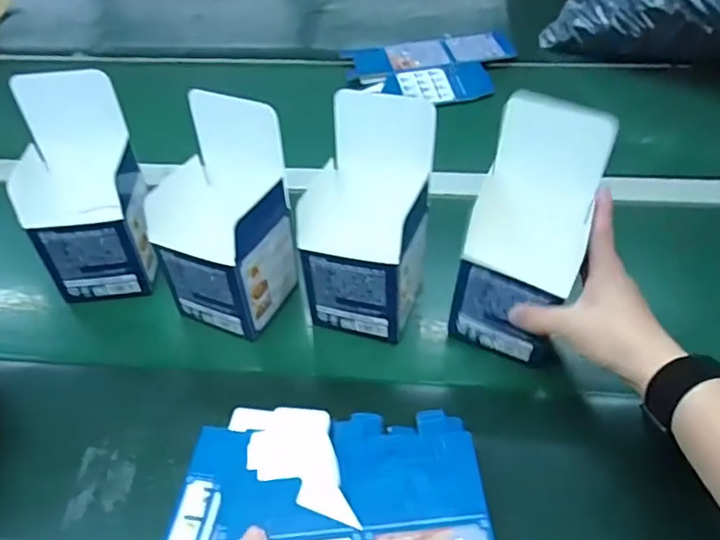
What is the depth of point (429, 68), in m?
0.815
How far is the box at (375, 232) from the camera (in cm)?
48.3
